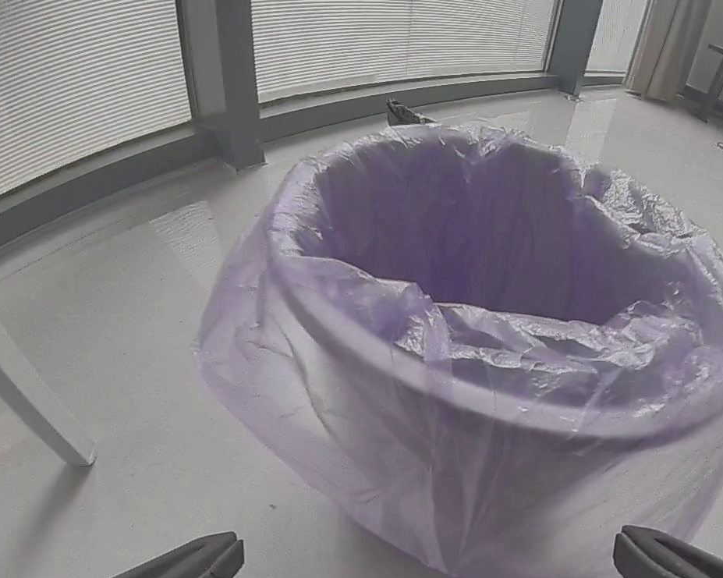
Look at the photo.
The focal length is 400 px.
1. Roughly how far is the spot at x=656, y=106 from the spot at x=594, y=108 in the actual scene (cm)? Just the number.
63.4
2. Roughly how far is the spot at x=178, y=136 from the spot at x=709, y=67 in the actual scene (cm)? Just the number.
285.1
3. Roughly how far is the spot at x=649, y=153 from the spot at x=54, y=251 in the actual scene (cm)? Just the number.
143.6
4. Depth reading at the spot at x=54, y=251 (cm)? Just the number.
58.2
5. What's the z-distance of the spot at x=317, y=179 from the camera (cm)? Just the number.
20.3
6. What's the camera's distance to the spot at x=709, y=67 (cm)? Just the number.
176.2
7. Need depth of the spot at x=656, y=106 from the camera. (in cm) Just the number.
155.6
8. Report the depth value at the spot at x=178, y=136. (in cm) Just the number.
75.7
